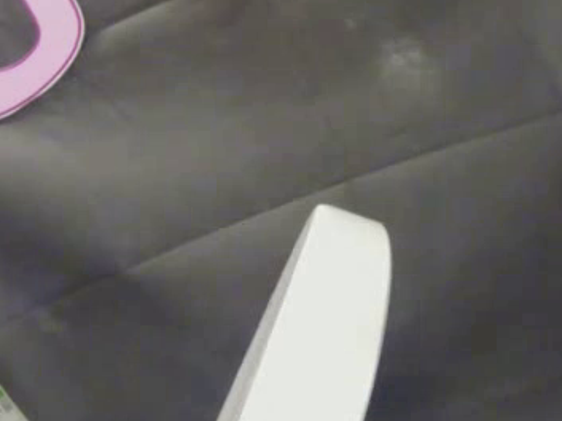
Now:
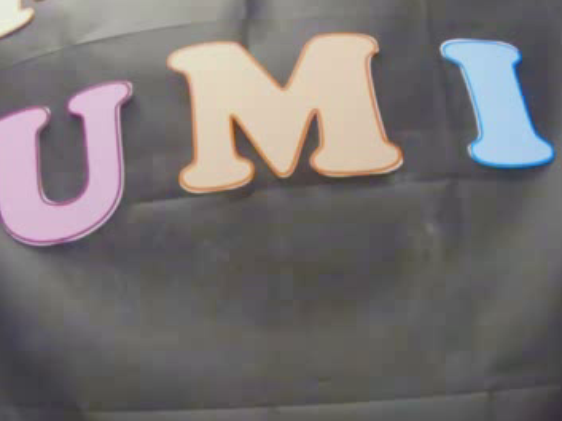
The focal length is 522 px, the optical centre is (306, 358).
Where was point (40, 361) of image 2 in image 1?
[54, 234]
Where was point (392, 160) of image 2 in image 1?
out of view
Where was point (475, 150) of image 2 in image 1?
out of view
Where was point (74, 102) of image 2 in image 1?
out of view
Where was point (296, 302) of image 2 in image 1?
[335, 66]
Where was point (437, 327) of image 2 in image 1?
[500, 61]
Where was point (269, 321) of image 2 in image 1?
[312, 94]
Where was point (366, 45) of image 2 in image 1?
out of view
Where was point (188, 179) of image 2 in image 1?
out of view
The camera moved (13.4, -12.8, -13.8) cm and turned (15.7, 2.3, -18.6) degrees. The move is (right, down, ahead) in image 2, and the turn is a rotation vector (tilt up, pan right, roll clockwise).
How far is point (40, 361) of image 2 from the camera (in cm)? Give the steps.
In image 1: (54, 234)
Lens distortion: too large to triangulate
Estimated depth ≈ 81.8 cm
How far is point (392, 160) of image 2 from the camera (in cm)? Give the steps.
In image 1: out of view, so can't triangulate
Estimated depth ≈ 76.8 cm
